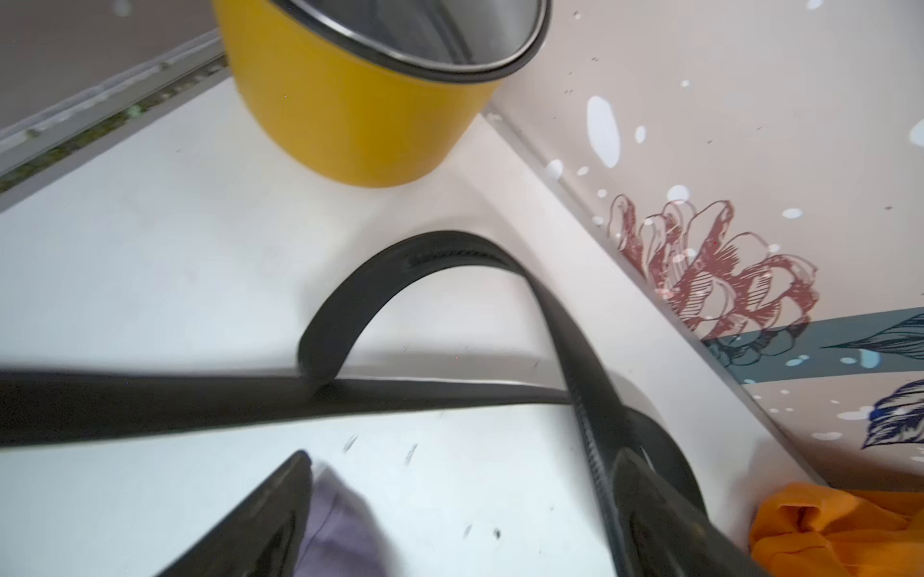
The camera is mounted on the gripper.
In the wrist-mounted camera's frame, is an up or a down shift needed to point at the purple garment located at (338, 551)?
down
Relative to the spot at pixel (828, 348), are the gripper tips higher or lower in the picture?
lower
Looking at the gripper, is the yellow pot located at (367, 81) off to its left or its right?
left
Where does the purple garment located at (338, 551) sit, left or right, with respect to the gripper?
left
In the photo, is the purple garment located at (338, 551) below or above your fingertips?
below
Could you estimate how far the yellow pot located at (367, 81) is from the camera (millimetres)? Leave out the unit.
137
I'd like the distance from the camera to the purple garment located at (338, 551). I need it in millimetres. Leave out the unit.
167
